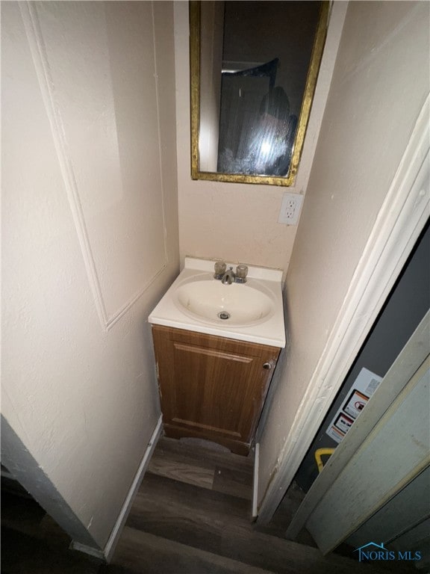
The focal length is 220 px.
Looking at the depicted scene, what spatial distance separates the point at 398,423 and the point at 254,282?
0.75m

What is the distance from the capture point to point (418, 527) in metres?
0.71

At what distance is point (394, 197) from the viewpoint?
34 cm

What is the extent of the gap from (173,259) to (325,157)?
773 millimetres

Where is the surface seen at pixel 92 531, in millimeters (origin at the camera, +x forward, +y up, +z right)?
(748, -827, -417)

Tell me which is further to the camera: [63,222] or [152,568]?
[152,568]

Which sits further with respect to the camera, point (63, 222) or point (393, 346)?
point (393, 346)

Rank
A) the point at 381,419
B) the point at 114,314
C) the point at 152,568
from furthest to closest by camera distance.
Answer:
the point at 152,568 → the point at 114,314 → the point at 381,419

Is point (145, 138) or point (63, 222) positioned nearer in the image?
point (63, 222)

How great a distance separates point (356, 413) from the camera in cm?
76

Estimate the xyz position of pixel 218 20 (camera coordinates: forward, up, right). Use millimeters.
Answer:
(788, 951, 12)

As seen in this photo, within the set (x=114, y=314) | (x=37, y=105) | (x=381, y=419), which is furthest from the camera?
(x=114, y=314)

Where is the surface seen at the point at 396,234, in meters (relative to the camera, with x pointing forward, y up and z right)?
(0.36, 0.09, 0.30)

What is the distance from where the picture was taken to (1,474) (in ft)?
2.84

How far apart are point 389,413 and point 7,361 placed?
789mm

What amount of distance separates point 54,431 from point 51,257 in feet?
1.33

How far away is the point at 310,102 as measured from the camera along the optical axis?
2.71ft

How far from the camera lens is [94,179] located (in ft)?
1.74

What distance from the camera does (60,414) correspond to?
52cm

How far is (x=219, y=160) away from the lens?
3.22 ft

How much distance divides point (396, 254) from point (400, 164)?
140 millimetres

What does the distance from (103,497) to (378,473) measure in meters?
0.88

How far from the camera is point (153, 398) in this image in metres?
1.14
